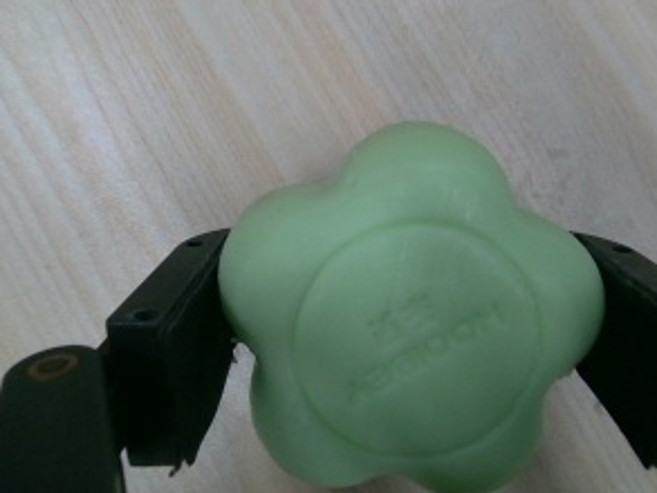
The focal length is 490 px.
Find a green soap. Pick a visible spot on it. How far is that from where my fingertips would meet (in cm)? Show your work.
Where the fingertips would meet: pixel (389, 252), depth: about 11.2 cm
Green soap: pixel (413, 296), depth: about 6.4 cm
Forward = object depth - fingertip depth = 6.4 - 11.2 = -4.8 cm
Right of the fingertips: about -0.1 cm
Down from the fingertips: about 0.3 cm
Distance = sqrt(forward^2 + right^2 + down^2) = sqrt((-4.8)^2 + (-0.1)^2 + 0.3^2) = 4.8 cm
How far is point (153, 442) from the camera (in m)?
0.068
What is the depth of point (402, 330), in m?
0.065
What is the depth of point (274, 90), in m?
0.115
